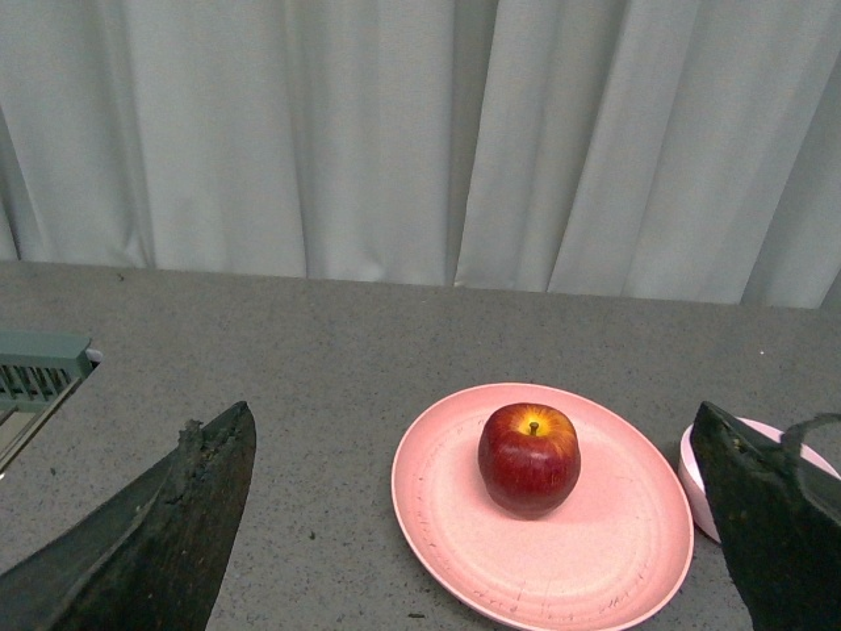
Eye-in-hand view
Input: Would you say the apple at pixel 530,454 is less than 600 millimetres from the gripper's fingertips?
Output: yes
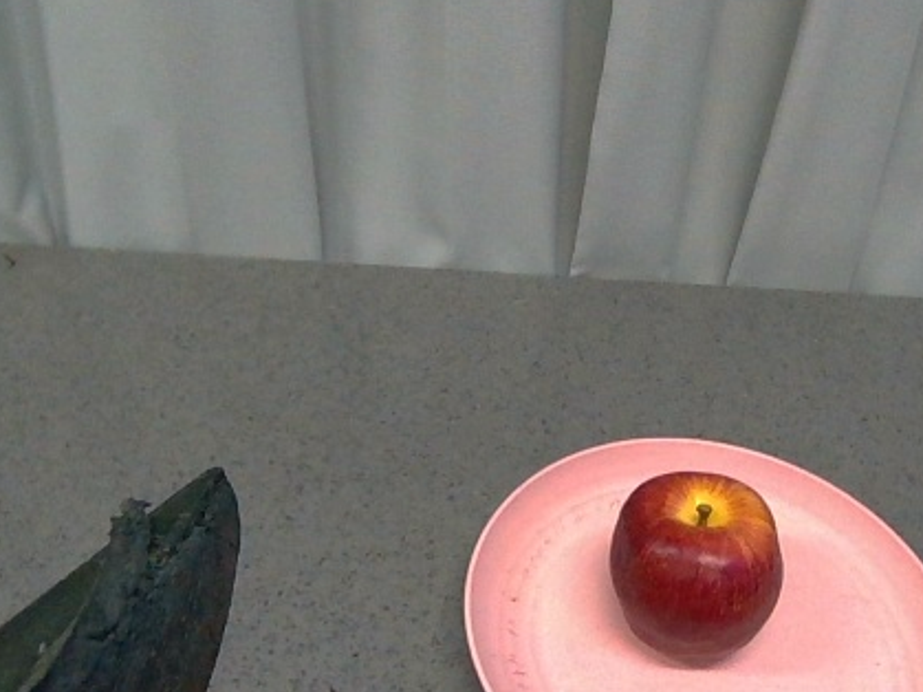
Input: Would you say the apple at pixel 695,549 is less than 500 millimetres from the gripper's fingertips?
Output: yes
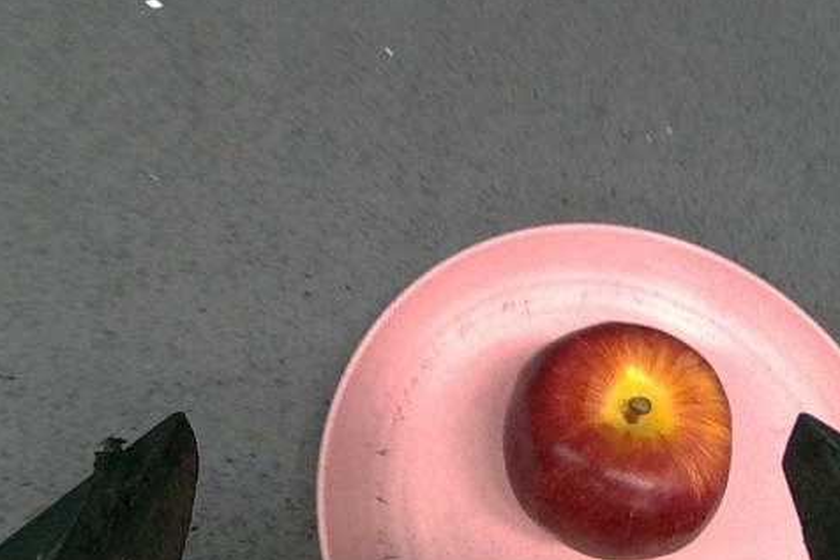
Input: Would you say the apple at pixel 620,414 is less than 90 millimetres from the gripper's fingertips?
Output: no
